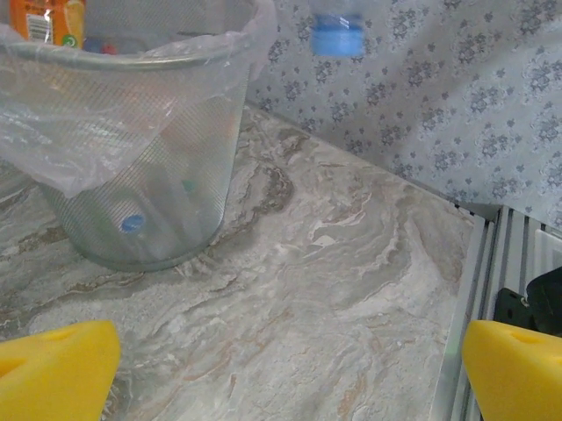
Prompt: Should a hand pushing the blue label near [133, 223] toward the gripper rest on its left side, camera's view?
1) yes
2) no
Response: 1

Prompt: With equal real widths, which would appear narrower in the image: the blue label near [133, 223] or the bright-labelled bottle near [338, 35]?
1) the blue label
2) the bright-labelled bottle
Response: 1

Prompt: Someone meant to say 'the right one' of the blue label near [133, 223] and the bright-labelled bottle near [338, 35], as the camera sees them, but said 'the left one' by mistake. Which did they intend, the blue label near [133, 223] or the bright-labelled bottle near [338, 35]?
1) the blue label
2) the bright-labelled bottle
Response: 2

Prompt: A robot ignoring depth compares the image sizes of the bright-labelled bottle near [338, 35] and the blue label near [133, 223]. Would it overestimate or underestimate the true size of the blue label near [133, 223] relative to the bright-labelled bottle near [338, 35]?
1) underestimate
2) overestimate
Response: 1

